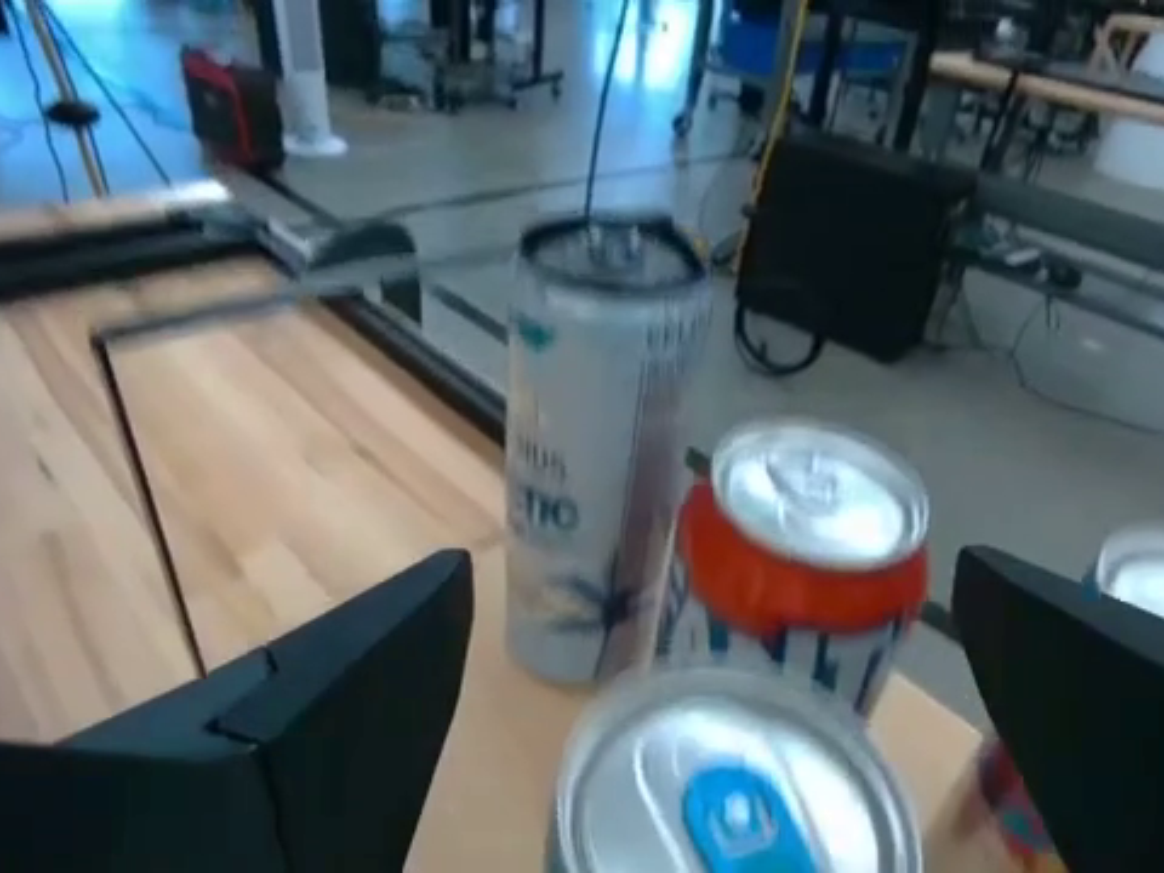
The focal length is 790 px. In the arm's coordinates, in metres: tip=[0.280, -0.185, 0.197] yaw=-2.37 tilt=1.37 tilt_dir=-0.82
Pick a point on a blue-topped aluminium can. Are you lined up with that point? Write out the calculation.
Blue-topped aluminium can: pixel (726, 789)
Going straight down, the gripper lands at: (693, 721)
Gap right in the picture ≈ 0.004 m
Gap up in the picture ≈ -0.012 m
Picture right, in the arm's axes = (cos(yaw), sin(yaw)) = (cos(-2.37), sin(-2.37)) = (-0.717, -0.697)
Picture up, in the arm's axes = (-sin(yaw), cos(yaw)) = (0.697, -0.717)
Move = gap right × picture right + gap up × picture up = 0.004 × (-0.717, -0.697) + (-0.012) × (0.697, -0.717) = (-0.011, 0.006) m
Target = tip + move = (0.280, -0.185) + (-0.011, 0.006) = (0.269, -0.179) m
Distance to move = √((-0.011)² + 0.006²) = 0.013 m
Lined up (within 0.02 m)? 0.013 < 0.02, so yes
